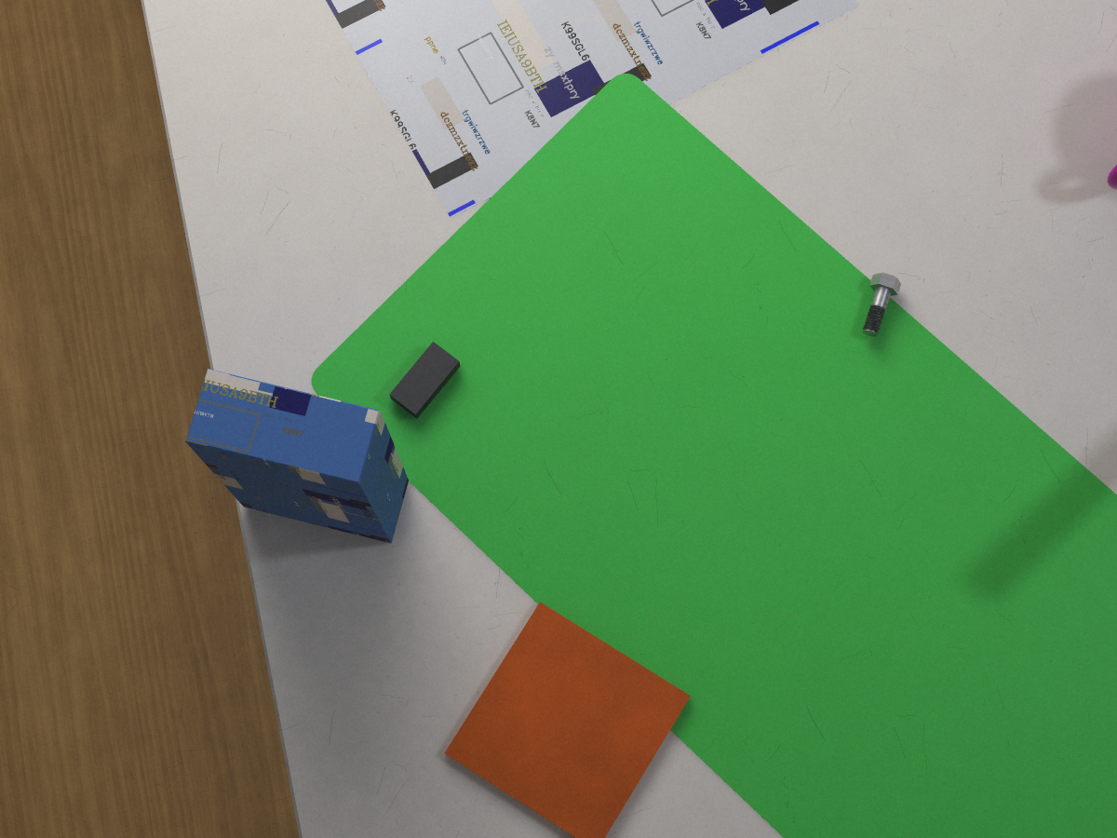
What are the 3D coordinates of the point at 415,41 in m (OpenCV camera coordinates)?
(-0.091, -0.241, 1.148)

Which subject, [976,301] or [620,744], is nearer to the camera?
[620,744]

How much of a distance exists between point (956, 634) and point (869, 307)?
203 mm

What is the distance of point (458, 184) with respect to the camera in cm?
112.4

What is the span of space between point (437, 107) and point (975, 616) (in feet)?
1.49

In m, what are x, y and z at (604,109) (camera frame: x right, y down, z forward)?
(0.029, -0.195, 1.136)

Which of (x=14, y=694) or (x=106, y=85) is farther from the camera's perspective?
(x=106, y=85)

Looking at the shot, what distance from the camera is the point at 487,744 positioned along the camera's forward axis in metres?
1.03

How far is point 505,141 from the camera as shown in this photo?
3.710ft

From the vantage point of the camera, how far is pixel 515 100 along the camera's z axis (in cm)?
113.8

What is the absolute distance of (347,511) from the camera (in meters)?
0.99

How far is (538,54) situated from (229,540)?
85.2cm

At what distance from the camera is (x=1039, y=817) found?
3.375 feet

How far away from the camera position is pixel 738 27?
114.9 centimetres

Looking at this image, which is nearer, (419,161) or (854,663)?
(854,663)

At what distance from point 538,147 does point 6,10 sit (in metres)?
1.09

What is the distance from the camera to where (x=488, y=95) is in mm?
1139
